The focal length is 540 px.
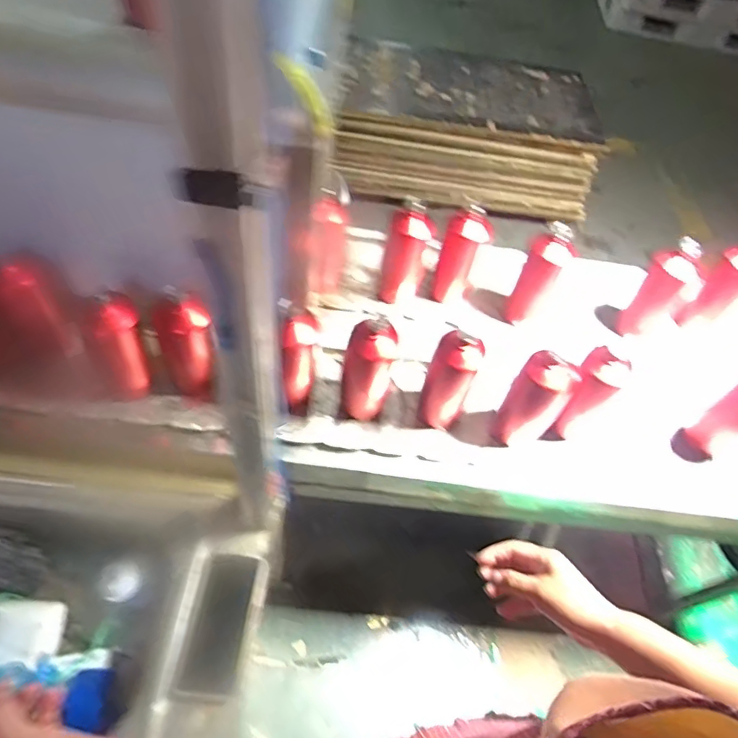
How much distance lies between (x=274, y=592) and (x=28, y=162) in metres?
1.020

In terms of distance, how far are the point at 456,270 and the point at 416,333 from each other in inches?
5.35

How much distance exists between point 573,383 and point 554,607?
0.338 m

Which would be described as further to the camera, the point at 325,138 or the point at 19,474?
the point at 19,474

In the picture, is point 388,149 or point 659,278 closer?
point 659,278

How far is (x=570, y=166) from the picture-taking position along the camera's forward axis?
209.9cm

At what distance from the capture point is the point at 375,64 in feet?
7.158

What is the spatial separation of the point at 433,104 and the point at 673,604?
1.784m

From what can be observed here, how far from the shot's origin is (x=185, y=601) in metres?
0.694

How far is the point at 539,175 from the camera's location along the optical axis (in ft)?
7.056

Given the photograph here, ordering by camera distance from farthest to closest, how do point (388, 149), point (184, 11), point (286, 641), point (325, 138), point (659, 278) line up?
1. point (388, 149)
2. point (286, 641)
3. point (659, 278)
4. point (325, 138)
5. point (184, 11)

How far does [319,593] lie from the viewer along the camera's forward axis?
1.324 meters

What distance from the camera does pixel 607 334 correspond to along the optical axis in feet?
3.527

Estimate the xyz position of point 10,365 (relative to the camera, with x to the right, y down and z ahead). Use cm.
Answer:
(-53.5, -0.6, 80.9)

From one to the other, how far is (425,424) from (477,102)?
5.369 feet

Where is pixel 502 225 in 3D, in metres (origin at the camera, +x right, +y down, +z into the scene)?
(0.552, -0.594, 2.238)

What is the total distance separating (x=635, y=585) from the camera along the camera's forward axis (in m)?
1.369

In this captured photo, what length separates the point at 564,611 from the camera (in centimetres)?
51.7

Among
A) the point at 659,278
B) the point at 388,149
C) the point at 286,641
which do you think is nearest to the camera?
the point at 659,278

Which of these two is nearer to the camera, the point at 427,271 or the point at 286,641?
the point at 427,271

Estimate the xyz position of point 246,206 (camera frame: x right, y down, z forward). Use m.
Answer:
(-0.075, -0.099, 0.332)

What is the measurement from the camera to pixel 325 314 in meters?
0.951

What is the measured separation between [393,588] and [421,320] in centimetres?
70.7
